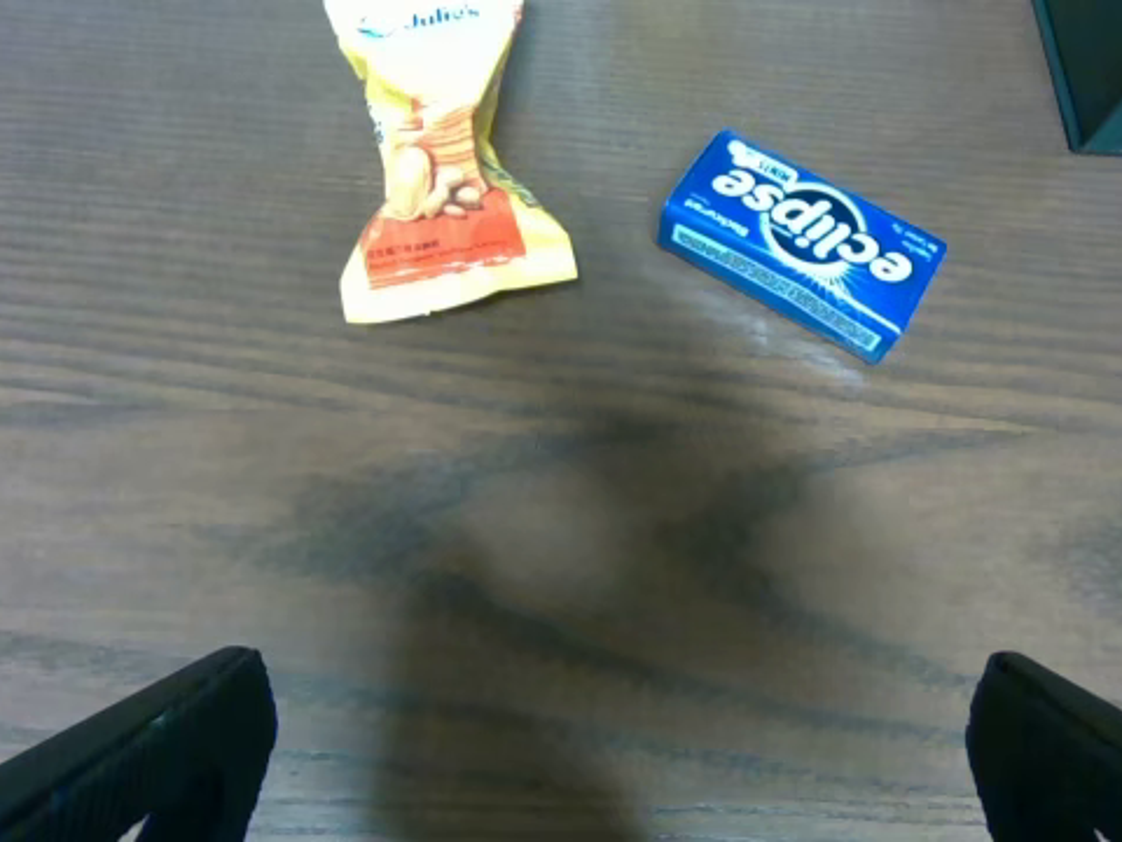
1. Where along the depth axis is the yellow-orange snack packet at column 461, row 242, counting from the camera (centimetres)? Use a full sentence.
The yellow-orange snack packet at column 461, row 242 has a depth from the camera of 21.0 cm.
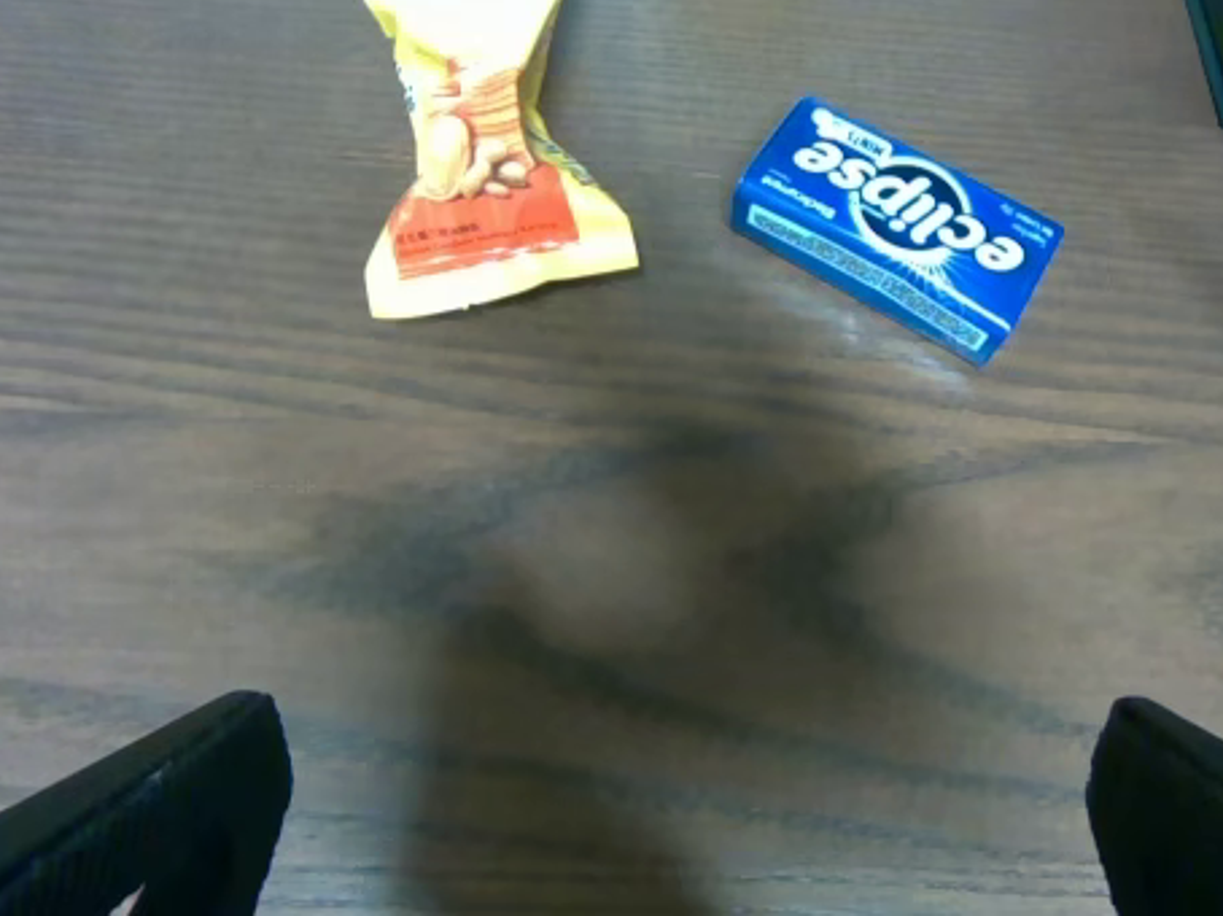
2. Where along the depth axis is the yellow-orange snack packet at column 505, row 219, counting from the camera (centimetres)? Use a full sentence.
The yellow-orange snack packet at column 505, row 219 has a depth from the camera of 21.0 cm.
